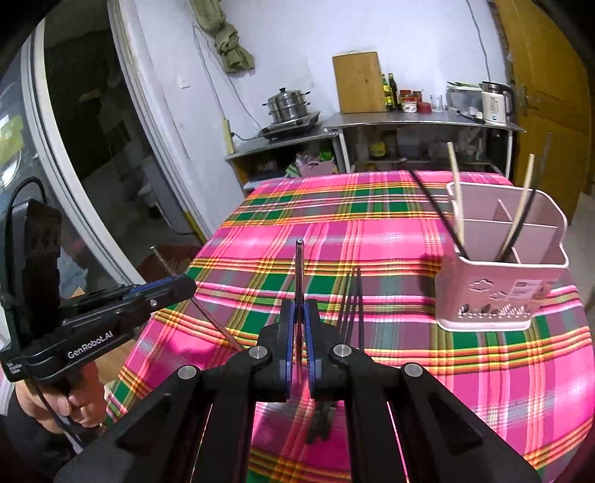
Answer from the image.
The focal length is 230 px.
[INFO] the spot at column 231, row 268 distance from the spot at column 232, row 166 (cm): 122
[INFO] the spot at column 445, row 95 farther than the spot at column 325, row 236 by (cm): 60
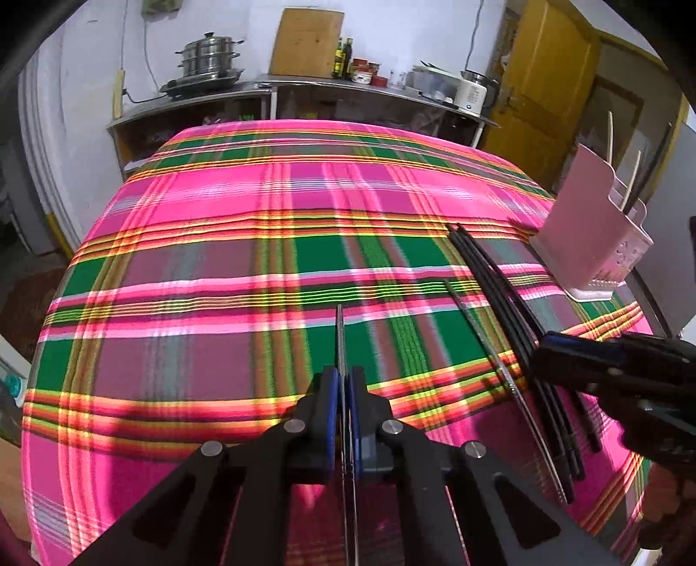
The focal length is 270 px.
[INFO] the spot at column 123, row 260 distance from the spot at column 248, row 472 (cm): 18
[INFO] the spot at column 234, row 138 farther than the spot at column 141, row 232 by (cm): 15
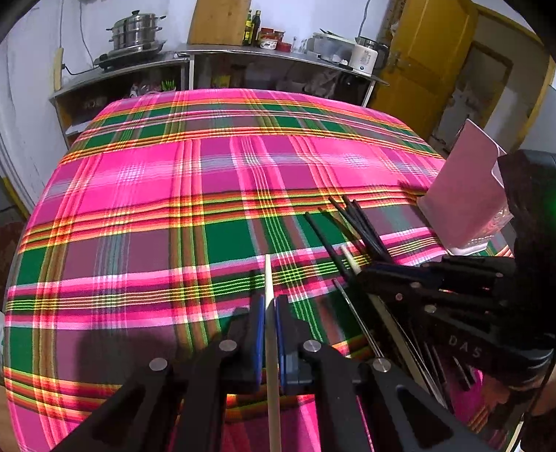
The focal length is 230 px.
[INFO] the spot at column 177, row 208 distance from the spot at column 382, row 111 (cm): 164
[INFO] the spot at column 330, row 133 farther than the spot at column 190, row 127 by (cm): 6
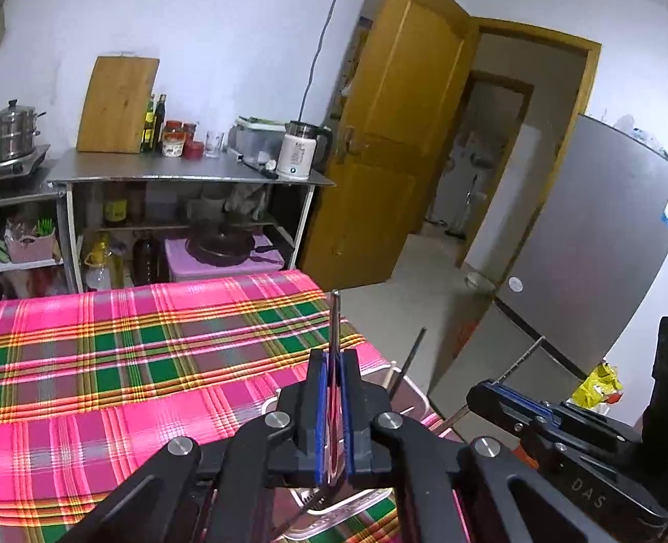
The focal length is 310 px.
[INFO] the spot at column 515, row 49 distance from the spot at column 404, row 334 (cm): 288
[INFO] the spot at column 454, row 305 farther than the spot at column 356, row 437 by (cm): 222
